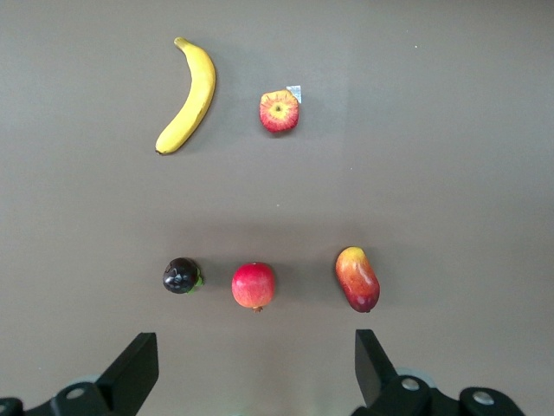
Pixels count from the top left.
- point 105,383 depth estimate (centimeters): 11.1
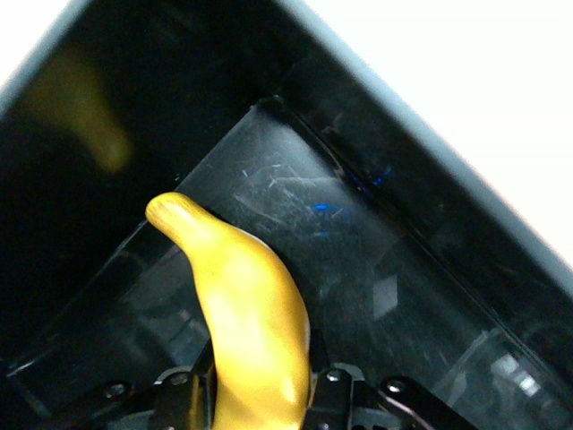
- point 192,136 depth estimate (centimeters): 15.3
